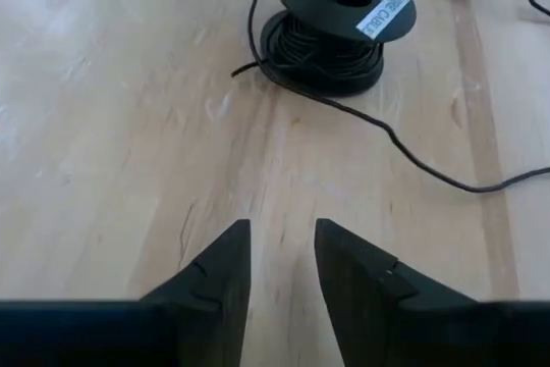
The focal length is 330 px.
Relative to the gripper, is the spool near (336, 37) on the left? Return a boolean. false
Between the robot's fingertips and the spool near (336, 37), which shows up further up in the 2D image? the spool near (336, 37)
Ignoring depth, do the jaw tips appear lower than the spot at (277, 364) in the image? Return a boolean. false
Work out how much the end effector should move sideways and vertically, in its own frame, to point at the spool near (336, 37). 2.4 cm right, 6.4 cm up
